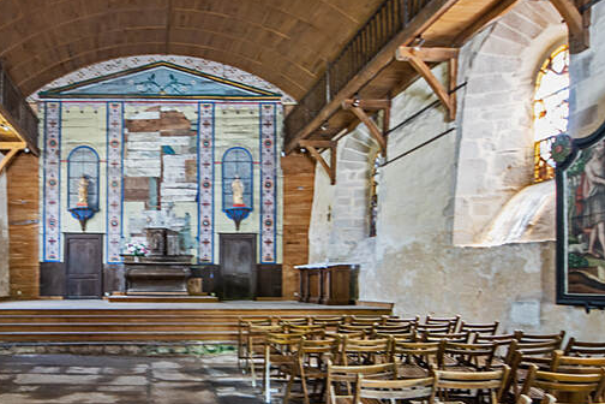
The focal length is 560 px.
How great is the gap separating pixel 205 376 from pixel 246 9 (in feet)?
25.7

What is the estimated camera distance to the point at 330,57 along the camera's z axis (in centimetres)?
1151

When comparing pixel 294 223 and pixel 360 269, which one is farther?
pixel 294 223

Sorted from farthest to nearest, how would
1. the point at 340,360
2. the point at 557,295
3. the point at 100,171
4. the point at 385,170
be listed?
1. the point at 100,171
2. the point at 385,170
3. the point at 557,295
4. the point at 340,360

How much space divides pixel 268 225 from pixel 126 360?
7546 millimetres

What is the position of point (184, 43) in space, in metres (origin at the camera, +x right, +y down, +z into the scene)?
(-2.89, -3.61, 13.19)

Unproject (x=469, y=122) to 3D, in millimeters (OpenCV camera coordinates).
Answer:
(2001, -951, 8041)

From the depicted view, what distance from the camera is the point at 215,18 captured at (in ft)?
38.9

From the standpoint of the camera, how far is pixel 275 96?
47.4 feet

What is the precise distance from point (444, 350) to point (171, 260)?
7773 millimetres

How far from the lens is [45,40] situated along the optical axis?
432 inches

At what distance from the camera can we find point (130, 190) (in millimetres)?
13221

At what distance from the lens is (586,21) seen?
617 centimetres

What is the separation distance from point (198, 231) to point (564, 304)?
29.8 ft

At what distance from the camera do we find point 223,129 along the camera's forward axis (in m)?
14.1

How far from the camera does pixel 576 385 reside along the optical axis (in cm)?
310

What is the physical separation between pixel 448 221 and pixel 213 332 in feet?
11.7

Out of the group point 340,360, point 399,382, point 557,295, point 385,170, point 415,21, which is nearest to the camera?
point 399,382

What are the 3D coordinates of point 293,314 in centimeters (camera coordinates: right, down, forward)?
(-23, 186, 907)

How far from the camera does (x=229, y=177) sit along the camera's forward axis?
45.8 ft

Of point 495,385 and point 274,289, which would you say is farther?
point 274,289

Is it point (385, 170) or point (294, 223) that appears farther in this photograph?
point (294, 223)

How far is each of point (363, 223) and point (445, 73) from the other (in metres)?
4.20
